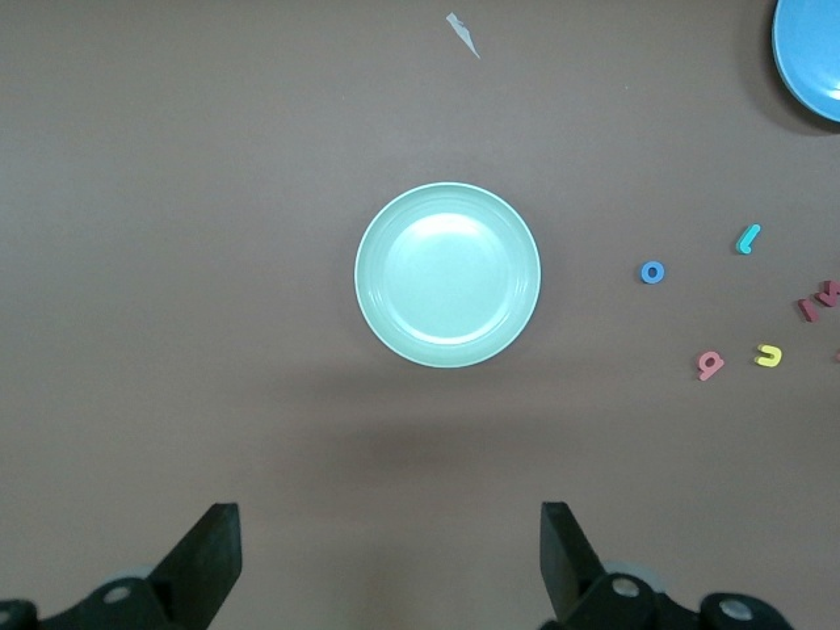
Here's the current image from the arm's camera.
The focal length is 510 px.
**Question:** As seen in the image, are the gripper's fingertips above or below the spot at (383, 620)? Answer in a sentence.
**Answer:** In the image, the gripper's fingertips are above the spot at (383, 620).

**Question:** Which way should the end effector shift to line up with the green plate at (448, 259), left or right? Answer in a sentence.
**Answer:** In the photo, the green plate at (448, 259) is found to the right of the gripper.

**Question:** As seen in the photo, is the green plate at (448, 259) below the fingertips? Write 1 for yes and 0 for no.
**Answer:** 0.

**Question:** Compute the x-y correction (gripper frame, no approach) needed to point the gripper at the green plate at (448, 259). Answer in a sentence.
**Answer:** It's 36 mm right and 95 mm up in the gripper's frame.

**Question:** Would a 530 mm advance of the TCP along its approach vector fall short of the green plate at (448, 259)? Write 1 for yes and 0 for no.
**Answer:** 0

